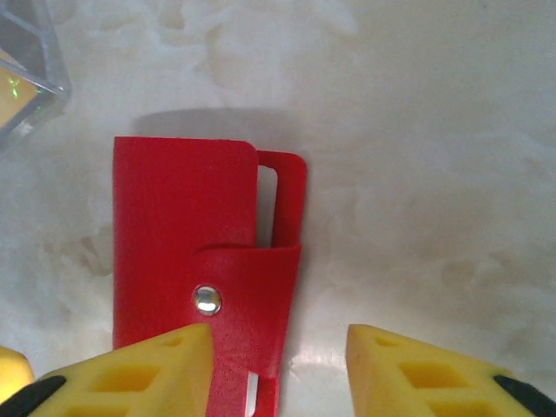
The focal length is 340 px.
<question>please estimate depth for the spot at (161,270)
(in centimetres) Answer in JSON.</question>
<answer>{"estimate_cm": 12.1}</answer>
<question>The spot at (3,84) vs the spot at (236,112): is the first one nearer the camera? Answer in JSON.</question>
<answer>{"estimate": false}</answer>
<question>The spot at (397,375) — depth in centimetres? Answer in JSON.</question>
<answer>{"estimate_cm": 6.4}</answer>
